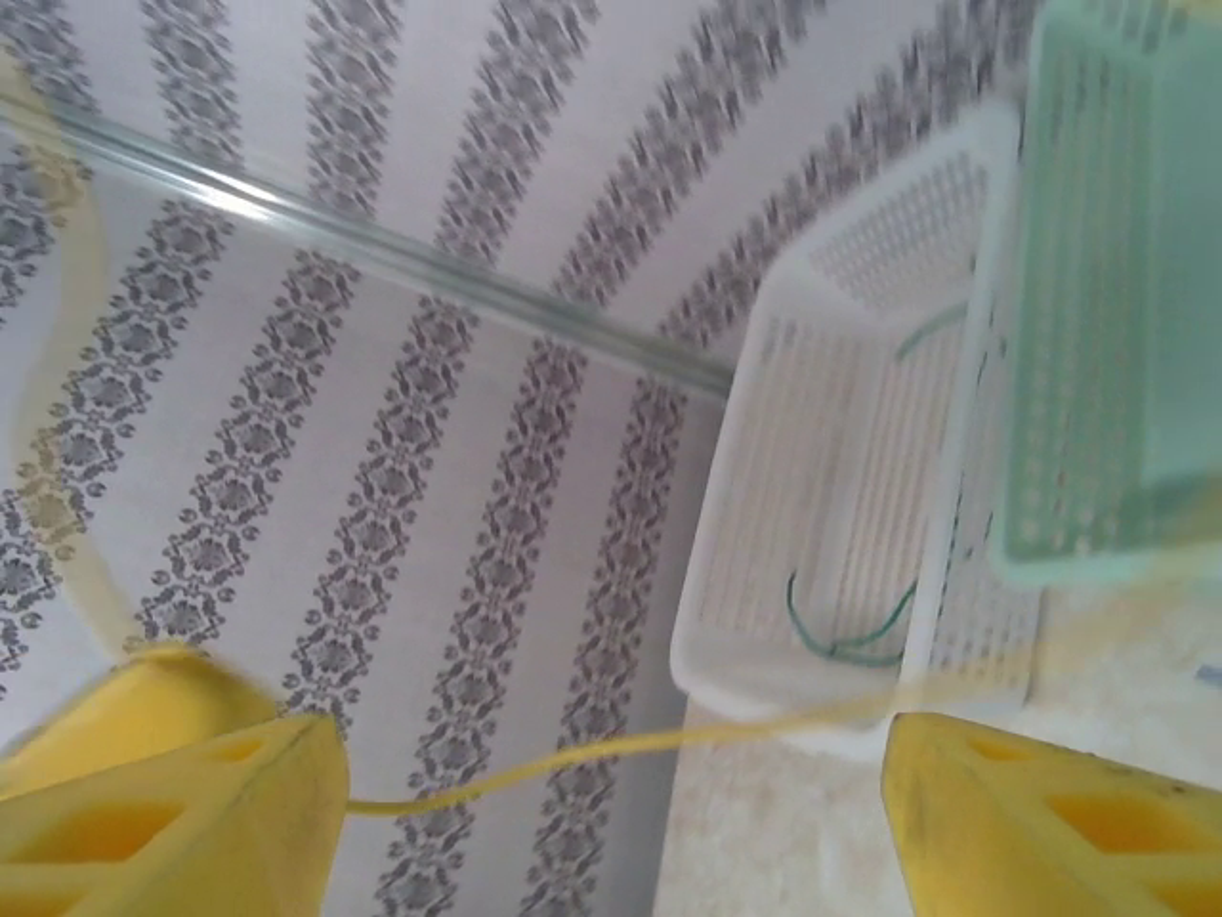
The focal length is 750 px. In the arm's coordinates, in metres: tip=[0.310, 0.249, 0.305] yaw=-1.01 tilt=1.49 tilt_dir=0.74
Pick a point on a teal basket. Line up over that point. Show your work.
Teal basket: pixel (1117, 362)
Where the gripper would land: right of the picture
Error right in the picture ≈ 0.011 m (as if seen from straight overhead; perspective puts the point's pixel left of the landing spot)
Error up in the picture ≈ 0.275 m
Picture right, in the arm's axes = (cos(yaw), sin(yaw)) = (cos(-1.01), sin(-1.01)) = (0.532, -0.847)
Picture up, in the arm's axes = (-sin(yaw), cos(yaw)) = (0.847, 0.532)
Move = error right × picture right + error up × picture up = 0.011 × (0.532, -0.847) + 0.275 × (0.847, 0.532) = (0.239, 0.137) m
New position = tip + move = (0.310, 0.249) + (0.239, 0.137) = (0.549, 0.386) m
Length of the move = √(0.239² + 0.137²) = 0.275 m
Lined up already (within 0.02 m)? 0.275 ≥ 0.02, so no
